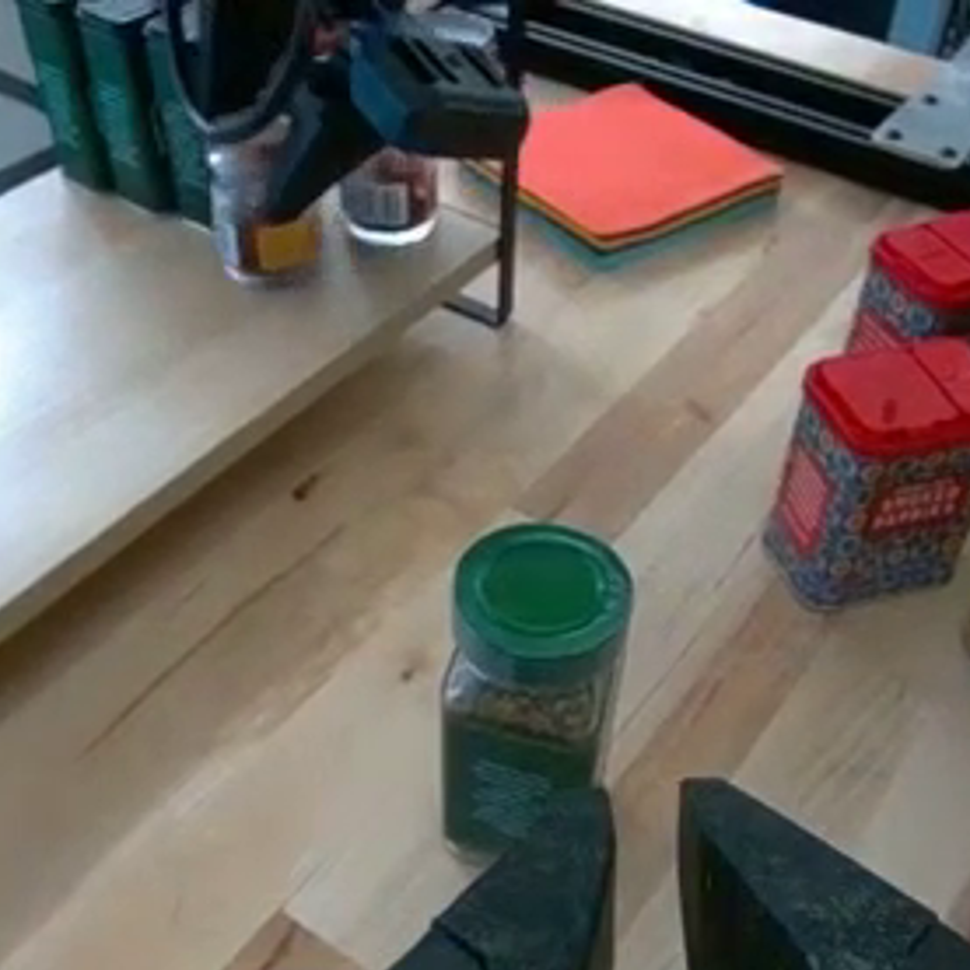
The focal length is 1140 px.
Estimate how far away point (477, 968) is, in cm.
6.9
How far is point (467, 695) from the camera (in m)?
0.29
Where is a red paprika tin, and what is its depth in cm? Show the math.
Position in the image: (912, 414)
Edges: (861, 601), (930, 340)
Apparent size = √((930 - 861)² + (601 - 340)²) = 270 px
Real size ≈ 9.4 cm
Depth = focal length · real size / apparent size = 1140 · 9.4 / 270 = 39.7 cm
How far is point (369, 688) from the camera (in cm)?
39.0
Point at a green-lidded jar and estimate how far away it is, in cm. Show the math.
Position in the image: (544, 590)
Edges: (446, 682), (613, 701)
Apparent size = √((613 - 446)² + (701 - 682)²) = 168 px
Real size ≈ 4.3 cm
Depth = focal length · real size / apparent size = 1140 · 4.3 / 168 = 29.2 cm
